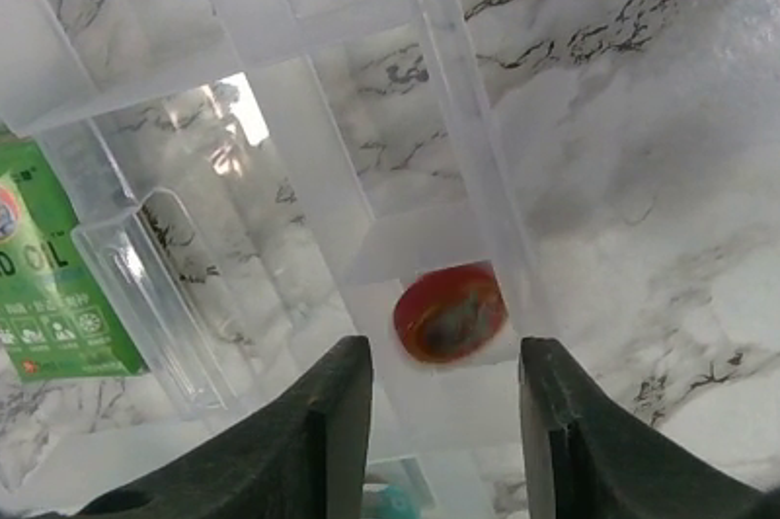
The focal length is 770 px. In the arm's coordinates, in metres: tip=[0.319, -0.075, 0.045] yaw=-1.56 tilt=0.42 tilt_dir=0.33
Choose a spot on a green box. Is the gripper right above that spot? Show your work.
Green box: pixel (20, 270)
Going straight down, the gripper lands at: (454, 319)
Error right in the picture ≈ -0.091 m
Error up in the picture ≈ 0.009 m
Picture right, in the arm's axes = (cos(yaw), sin(yaw)) = (cos(-1.56), sin(-1.56)) = (0.011, -1.000)
Picture up, in the arm's axes = (-sin(yaw), cos(yaw)) = (1.000, 0.011)
Move = error right * picture right + error up * picture up = -0.091 * (0.011, -1.000) + 0.009 * (1.000, 0.011) = (0.008, 0.091) m
Target = tip + move = (0.319, -0.075) + (0.008, 0.091) = (0.327, 0.016) m
Distance to move = sqrt(0.008^2 + 0.091^2) = 0.091 m
Lined up (within 0.02 m)? 0.091 >= 0.02, so no
